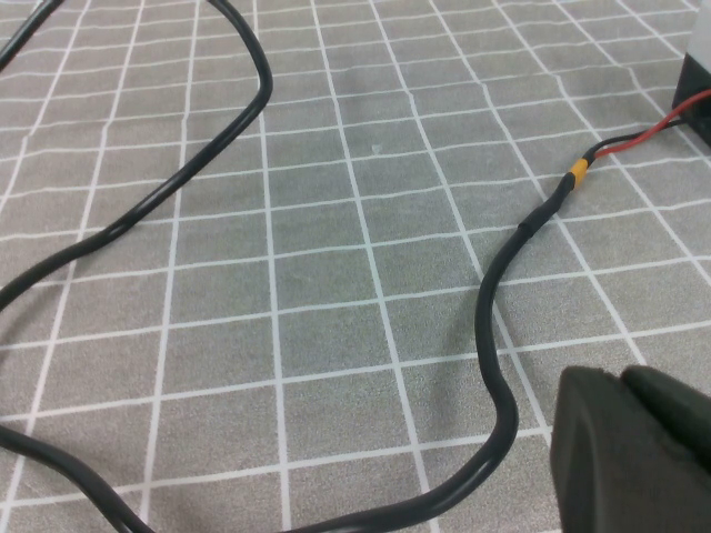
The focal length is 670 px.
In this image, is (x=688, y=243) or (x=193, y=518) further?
(x=688, y=243)

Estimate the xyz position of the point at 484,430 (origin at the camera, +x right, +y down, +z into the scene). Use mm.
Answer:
(46, 58, 248)

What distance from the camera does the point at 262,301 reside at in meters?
0.310

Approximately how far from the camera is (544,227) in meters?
0.327

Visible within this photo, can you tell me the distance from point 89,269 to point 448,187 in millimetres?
187

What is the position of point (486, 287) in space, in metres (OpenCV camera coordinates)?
(0.055, 0.006, 0.293)

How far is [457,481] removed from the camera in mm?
215

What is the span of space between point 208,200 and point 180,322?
0.089 metres

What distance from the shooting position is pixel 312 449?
252mm

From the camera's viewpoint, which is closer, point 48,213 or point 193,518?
point 193,518

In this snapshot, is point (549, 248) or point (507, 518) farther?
point (549, 248)

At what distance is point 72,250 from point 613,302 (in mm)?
256

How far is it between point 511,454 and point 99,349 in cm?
18.1

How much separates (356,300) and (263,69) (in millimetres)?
198

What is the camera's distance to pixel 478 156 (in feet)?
1.230

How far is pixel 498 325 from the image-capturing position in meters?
0.284

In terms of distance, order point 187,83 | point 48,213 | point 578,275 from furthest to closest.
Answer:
point 187,83, point 48,213, point 578,275

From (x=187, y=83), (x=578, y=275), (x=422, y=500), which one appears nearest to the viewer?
(x=422, y=500)

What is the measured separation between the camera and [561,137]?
0.381 metres

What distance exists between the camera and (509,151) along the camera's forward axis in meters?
0.375

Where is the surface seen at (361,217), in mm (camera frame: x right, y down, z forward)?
(2, -29, 346)

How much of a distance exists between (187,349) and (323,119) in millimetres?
187

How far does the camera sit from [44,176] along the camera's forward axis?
1.311 feet
